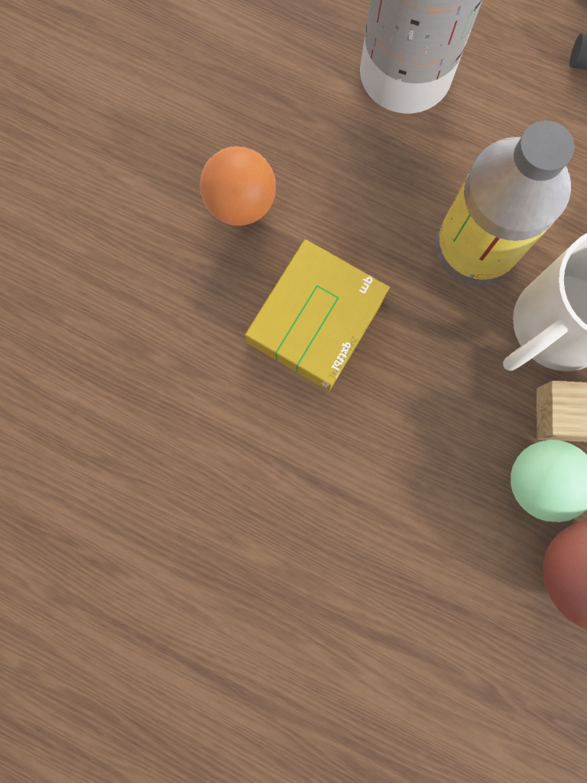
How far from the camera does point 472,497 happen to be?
0.502m

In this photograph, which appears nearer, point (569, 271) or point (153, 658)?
point (153, 658)

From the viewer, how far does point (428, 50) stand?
0.476 metres

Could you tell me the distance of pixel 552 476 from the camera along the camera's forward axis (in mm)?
450

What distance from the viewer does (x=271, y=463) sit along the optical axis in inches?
19.94

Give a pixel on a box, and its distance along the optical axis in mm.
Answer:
(316, 314), 497 mm

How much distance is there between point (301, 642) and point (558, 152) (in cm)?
35.8

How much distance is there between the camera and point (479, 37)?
1.850ft

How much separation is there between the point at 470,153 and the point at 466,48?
9.3cm

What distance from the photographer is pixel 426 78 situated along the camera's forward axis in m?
0.508

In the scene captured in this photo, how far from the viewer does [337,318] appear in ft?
1.629

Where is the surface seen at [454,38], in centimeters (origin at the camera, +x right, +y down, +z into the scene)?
(11.1, -24.3, 47.1)

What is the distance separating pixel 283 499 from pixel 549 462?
18.6 cm

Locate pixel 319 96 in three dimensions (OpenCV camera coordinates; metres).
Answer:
(0.021, -0.239, 0.555)

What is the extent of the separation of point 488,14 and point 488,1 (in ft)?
0.038

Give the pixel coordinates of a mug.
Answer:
[555, 314]

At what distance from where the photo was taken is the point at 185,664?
1.585 feet

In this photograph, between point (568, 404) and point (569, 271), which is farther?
point (569, 271)
